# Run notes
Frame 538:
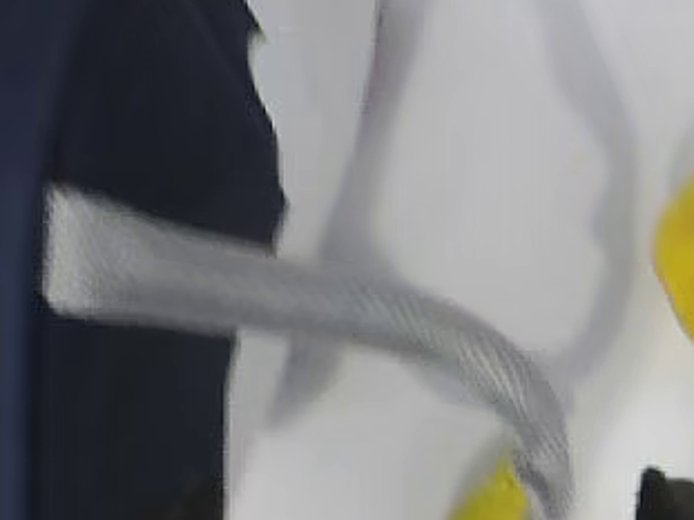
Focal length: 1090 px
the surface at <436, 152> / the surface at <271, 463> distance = 12.2cm
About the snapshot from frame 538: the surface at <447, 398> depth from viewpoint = 36.4cm
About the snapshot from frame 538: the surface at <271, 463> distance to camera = 37.9cm
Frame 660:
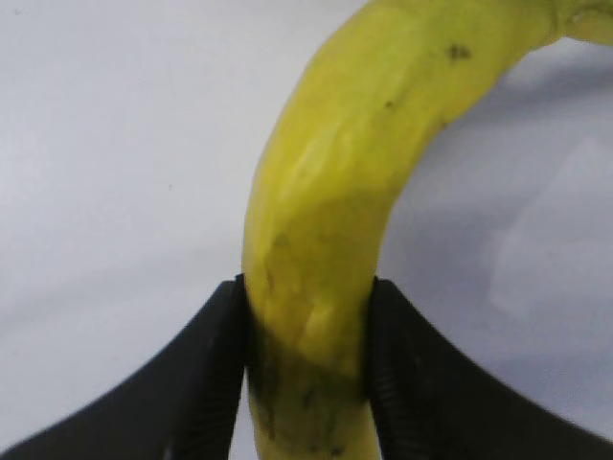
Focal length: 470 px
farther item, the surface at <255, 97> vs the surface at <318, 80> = the surface at <255, 97>
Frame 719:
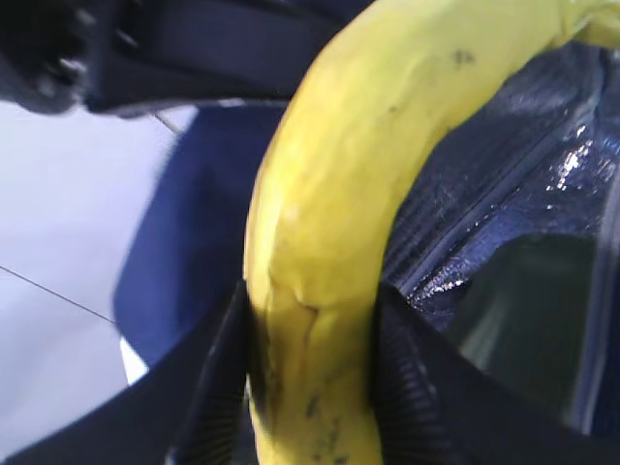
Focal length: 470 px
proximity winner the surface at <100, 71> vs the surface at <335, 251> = the surface at <335, 251>
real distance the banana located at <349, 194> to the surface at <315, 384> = 4.0cm
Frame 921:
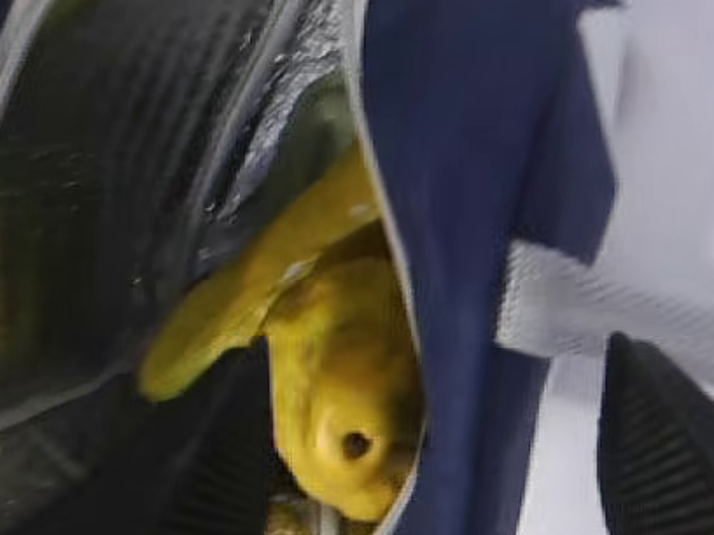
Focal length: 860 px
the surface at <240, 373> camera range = 10.8cm
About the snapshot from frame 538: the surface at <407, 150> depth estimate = 38.4cm
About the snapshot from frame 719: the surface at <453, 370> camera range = 7.9cm
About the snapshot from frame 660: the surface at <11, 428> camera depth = 20.4cm
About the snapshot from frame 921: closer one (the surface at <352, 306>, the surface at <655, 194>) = the surface at <352, 306>
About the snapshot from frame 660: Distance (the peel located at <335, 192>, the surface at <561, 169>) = 12.6cm
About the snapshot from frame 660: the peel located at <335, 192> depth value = 8.9cm
